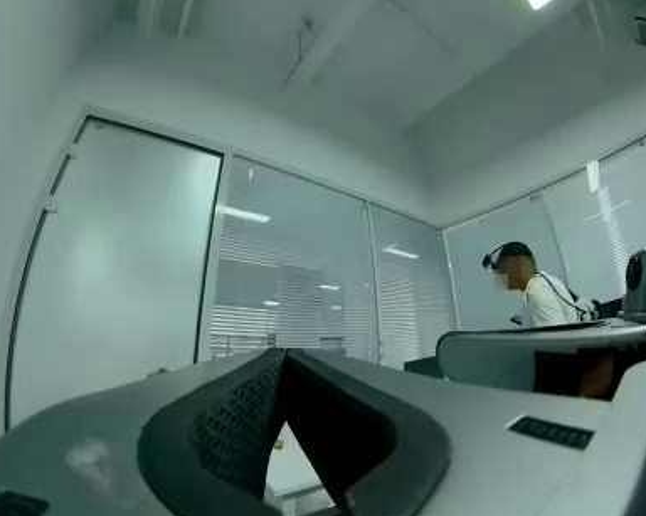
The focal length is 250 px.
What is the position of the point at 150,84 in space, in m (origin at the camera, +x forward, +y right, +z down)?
(1.181, -1.098, -1.126)

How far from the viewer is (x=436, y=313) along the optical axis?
2349 millimetres

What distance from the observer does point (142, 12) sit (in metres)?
1.027

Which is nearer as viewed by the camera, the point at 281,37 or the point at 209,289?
the point at 209,289

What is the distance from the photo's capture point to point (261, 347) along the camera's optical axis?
1.327 meters

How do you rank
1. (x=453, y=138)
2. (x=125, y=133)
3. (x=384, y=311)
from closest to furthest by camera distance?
(x=125, y=133)
(x=384, y=311)
(x=453, y=138)

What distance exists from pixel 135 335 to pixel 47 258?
0.561 metres

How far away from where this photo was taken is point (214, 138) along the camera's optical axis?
139.6 cm

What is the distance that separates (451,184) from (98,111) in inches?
126.99

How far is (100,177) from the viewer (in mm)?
963

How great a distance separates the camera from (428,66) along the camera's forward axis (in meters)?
2.190

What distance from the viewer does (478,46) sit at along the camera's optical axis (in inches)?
75.75

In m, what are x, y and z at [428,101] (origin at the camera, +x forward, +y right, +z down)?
(2.647, 1.316, -1.810)

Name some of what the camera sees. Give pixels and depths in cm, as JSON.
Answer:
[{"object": "door", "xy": [113, 274], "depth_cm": 95.2}]

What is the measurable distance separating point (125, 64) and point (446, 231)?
3.276 m

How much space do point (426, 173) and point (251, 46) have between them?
7.863 ft

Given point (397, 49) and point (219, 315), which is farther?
point (397, 49)

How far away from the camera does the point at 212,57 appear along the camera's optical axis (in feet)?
5.009
